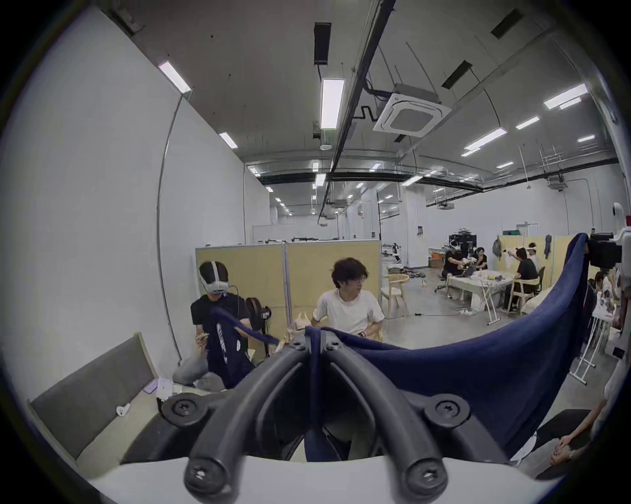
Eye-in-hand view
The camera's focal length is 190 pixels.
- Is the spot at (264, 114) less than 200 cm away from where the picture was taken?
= No
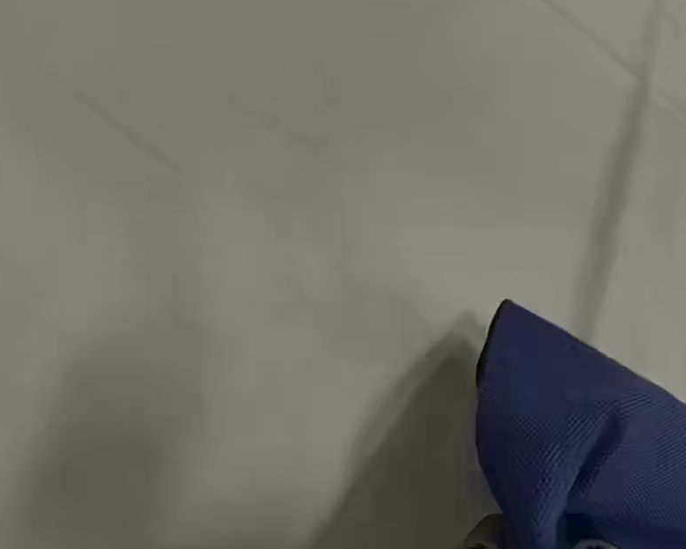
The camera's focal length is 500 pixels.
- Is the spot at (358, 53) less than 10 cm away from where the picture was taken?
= No
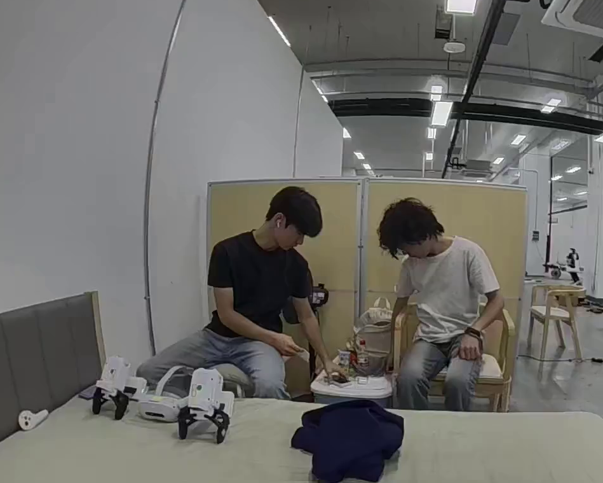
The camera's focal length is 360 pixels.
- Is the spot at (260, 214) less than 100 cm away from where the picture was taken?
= No
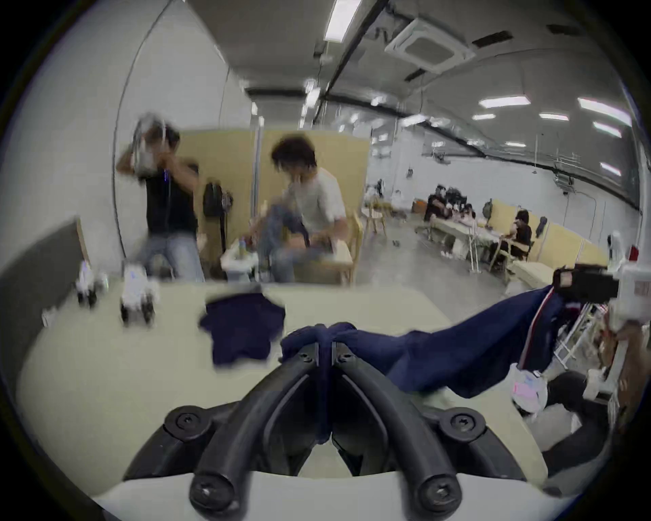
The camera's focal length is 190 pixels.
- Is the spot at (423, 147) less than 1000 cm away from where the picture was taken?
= Yes
